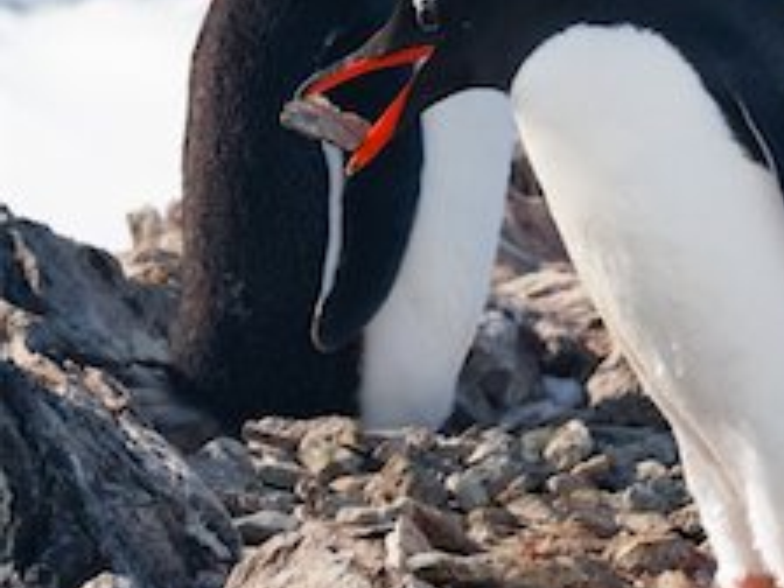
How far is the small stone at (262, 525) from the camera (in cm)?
530.5
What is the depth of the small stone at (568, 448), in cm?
631.2
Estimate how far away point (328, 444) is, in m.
6.230
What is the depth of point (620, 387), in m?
6.930
